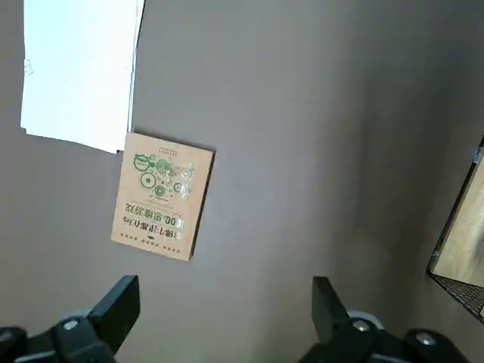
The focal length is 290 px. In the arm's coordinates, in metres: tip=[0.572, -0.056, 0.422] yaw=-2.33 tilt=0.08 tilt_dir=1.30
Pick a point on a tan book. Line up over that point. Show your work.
Tan book: at (163, 181)
Going straight down, the gripper lands at: (258, 175)
Gap right in the picture: about -0.186 m
Gap up in the picture: about -0.009 m
Picture right, in the arm's axes = (cos(yaw), sin(yaw)) = (cos(-2.33), sin(-2.33)) = (-0.688, -0.725)
Picture up, in the arm's axes = (-sin(yaw), cos(yaw)) = (0.725, -0.688)
Move = gap right * picture right + gap up * picture up = -0.186 * (-0.688, -0.725) + (-0.009) * (0.725, -0.688) = (0.121, 0.141) m
New position = tip + move = (0.572, -0.056) + (0.121, 0.141) = (0.693, 0.085) m
Length of the move = sqrt(0.121^2 + 0.141^2) = 0.186 m
Lined up already (within 0.02 m)? 0.186 >= 0.02, so no
